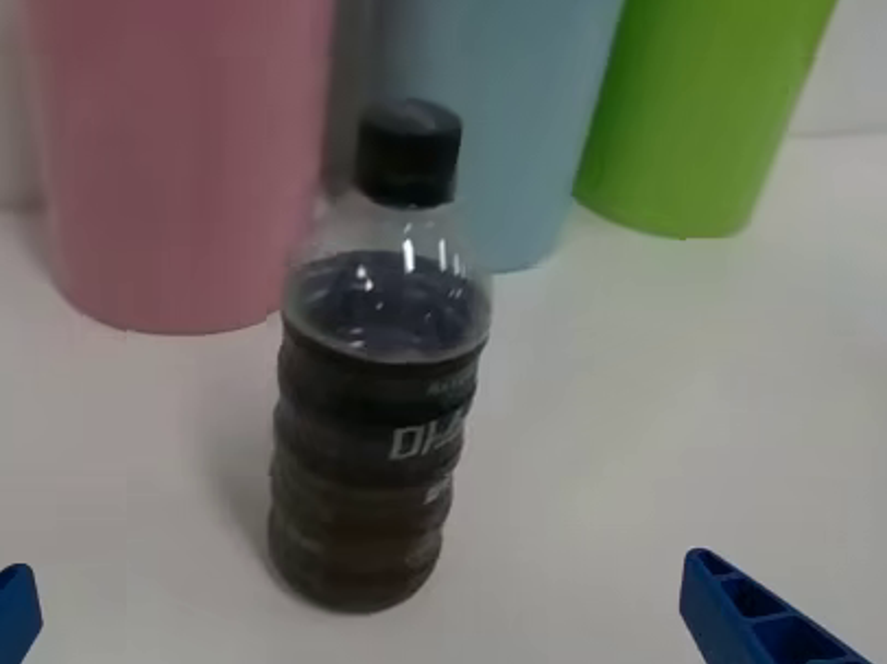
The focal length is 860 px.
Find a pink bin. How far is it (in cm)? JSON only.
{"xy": [171, 75], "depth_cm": 38.3}
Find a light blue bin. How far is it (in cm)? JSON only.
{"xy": [490, 51], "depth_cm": 46.9}
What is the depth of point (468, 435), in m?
0.416
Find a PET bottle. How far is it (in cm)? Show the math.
Location: (376, 394)
Edge pixels: (279, 350), (480, 364)
Size in the image = sqrt((480 - 279)^2 + (364 - 350)^2) = 201 px
Real size ≈ 6.4 cm
Depth = focal length * real size / size in the image = 860 * 6.4 / 201 = 27.4 cm
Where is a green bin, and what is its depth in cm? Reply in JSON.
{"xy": [722, 51], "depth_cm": 55.0}
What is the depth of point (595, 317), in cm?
52.3
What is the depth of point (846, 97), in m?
0.826
